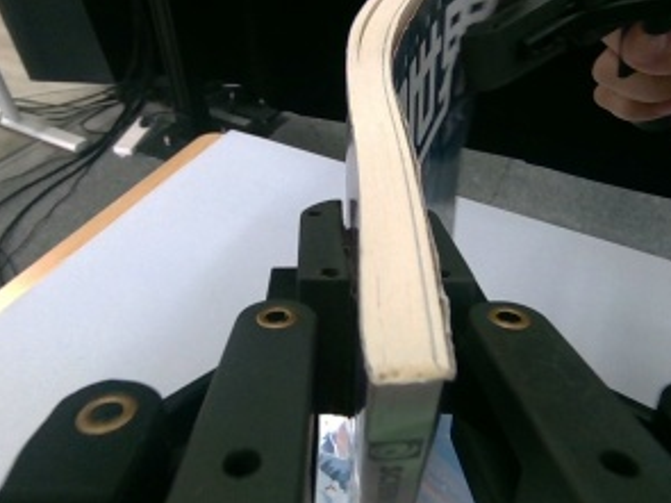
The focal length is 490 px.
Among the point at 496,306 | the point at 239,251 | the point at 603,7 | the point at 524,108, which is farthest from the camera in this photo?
the point at 524,108

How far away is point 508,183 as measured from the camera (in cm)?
161.8

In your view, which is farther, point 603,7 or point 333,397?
point 603,7

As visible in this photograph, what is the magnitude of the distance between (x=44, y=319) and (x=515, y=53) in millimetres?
391

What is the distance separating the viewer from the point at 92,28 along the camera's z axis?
5.093ft

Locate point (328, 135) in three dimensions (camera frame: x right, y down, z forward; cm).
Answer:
(-2.6, -43.3, 183.6)

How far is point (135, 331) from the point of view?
385 millimetres

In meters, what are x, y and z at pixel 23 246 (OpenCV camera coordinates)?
(-0.883, -0.013, 1.375)

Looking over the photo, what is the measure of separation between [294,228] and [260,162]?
0.118 meters

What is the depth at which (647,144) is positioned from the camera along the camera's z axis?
110.2cm

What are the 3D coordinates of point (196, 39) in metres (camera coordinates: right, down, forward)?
(-0.432, -0.659, 1.519)

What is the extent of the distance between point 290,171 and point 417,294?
1.582 ft

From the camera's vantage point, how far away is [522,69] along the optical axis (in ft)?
0.609

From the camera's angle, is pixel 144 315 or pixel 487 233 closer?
pixel 144 315

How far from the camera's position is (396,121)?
0.305 feet

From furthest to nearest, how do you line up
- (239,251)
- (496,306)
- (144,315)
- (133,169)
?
(133,169)
(239,251)
(144,315)
(496,306)

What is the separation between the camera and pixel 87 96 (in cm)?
198.7

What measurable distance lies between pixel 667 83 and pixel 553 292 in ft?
0.782

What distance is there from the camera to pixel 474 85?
7.44 inches

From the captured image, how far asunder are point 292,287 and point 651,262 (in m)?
0.451

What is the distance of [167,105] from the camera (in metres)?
1.905

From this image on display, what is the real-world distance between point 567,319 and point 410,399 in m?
0.379

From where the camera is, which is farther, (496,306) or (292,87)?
(292,87)
